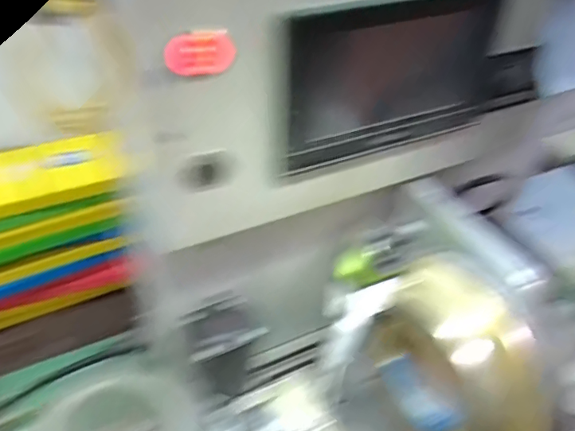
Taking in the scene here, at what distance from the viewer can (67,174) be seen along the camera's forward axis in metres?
0.417

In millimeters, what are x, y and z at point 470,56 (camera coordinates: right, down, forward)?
(106, -93, 304)

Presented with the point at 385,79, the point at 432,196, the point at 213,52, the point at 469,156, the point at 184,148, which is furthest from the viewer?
the point at 385,79

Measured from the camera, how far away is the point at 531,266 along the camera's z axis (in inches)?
10.10

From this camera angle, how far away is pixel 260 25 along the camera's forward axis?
23.4cm

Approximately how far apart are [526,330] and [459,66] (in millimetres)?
165

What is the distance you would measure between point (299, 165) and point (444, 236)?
0.277 feet

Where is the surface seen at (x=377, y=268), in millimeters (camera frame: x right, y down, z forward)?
(50, 30, 292)

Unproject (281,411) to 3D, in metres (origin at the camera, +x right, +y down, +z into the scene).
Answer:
(-0.004, 0.138, 0.368)

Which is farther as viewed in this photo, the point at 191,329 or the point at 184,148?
the point at 191,329

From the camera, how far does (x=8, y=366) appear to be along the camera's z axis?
450mm

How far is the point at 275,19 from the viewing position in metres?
0.233

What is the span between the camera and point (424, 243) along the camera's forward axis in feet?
0.885

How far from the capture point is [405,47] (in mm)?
352

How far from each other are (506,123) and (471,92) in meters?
0.044

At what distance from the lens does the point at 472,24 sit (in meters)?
0.280

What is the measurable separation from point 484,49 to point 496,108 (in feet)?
0.189

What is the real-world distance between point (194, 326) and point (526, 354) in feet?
0.709

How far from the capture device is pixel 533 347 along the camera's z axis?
23.7 cm

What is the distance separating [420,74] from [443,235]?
5.62 inches

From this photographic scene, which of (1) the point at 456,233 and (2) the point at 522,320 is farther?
(1) the point at 456,233

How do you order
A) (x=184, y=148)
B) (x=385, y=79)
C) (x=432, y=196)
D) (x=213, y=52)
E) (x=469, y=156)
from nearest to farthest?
(x=213, y=52) → (x=184, y=148) → (x=432, y=196) → (x=469, y=156) → (x=385, y=79)

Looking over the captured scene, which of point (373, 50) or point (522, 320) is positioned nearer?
point (522, 320)
